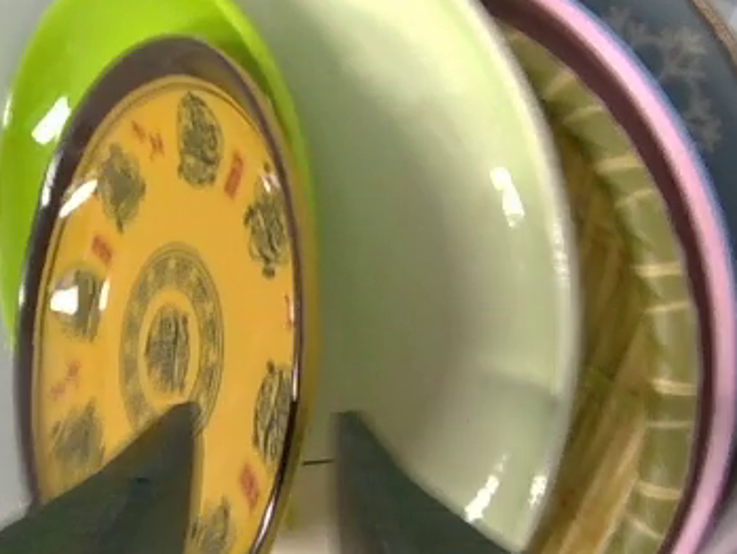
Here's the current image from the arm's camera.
Question: Can you estimate how far the spot at pixel column 571, row 144 is from the yellow plate located at column 159, row 349? Report lengths in m. Not visible? Then just say "unknown".
Answer: about 0.111 m

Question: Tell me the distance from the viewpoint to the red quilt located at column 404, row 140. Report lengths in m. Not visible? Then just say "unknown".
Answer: unknown

